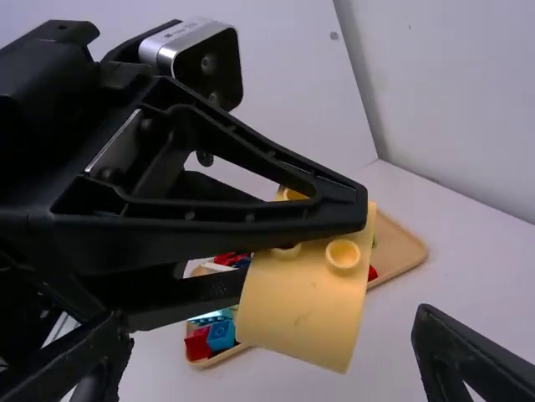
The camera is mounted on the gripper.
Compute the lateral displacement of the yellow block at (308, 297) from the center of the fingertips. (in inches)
0.4 to the right
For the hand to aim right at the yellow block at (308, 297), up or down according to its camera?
up
